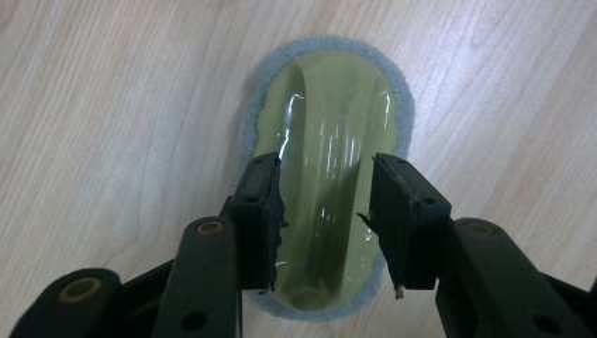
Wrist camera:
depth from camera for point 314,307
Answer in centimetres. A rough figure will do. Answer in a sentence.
Point 314,307 lies at roughly 12 cm from the camera.

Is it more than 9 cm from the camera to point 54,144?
Yes

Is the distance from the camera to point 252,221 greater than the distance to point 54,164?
No

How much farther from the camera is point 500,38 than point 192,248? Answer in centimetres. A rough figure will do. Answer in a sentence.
Along the optical axis, point 500,38 is offset behind point 192,248 by 9 cm.

